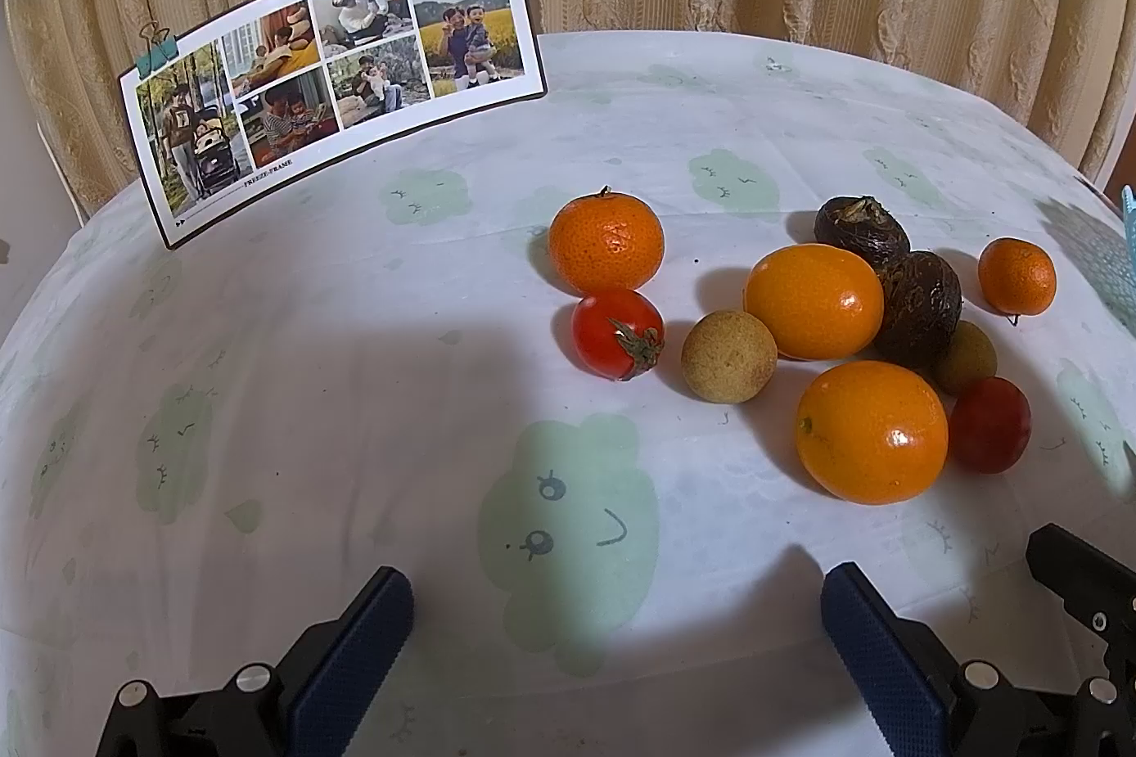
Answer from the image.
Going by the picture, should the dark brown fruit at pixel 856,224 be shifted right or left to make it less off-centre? Left
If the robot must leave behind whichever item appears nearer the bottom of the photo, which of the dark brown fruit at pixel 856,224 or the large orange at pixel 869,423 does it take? The dark brown fruit
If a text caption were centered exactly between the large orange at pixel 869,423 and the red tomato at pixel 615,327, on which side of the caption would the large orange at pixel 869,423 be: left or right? Right
